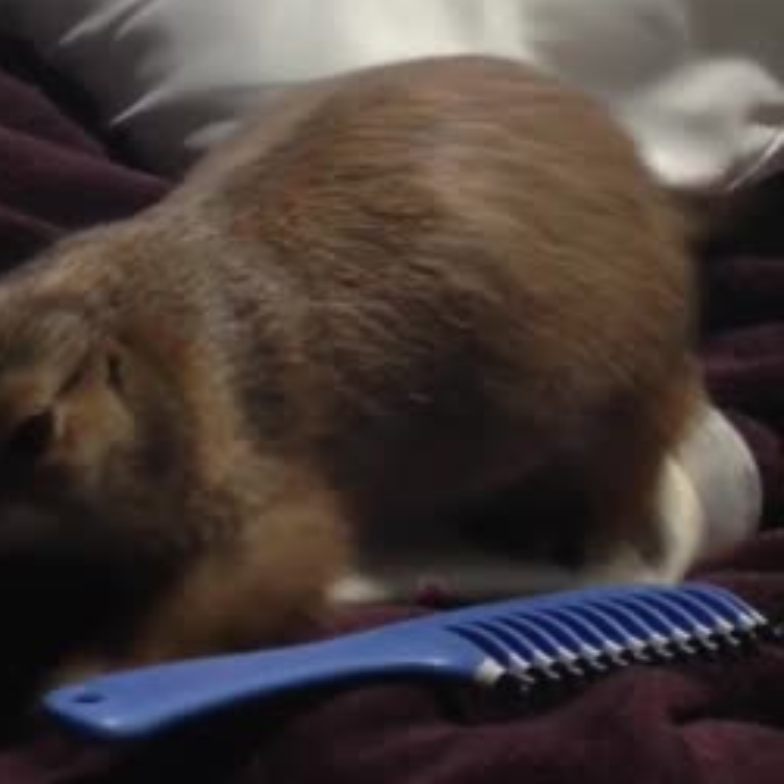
- length estimate for the blue comb: 20 cm.
- the blue comb camera distance: 85 cm.
- the blue comb at (432, 654) to the prairie dog at (304, 367) dist: 14 cm.
- the prairie dog depth value: 96 cm.
